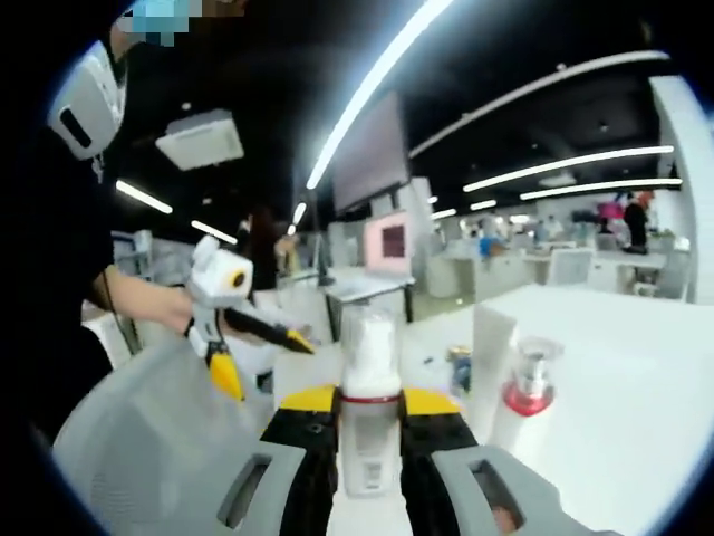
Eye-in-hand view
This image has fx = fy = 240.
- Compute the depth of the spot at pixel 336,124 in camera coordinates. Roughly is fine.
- Roughly 2.6 m.
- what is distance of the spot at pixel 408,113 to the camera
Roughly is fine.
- Roughly 2.6 m.
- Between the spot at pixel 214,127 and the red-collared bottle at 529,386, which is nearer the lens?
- The red-collared bottle at 529,386.
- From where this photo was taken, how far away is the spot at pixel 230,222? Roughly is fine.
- Roughly 4.4 m.
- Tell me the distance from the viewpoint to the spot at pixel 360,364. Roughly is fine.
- Roughly 0.1 m.
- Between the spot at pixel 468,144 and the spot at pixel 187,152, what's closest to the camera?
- The spot at pixel 187,152.
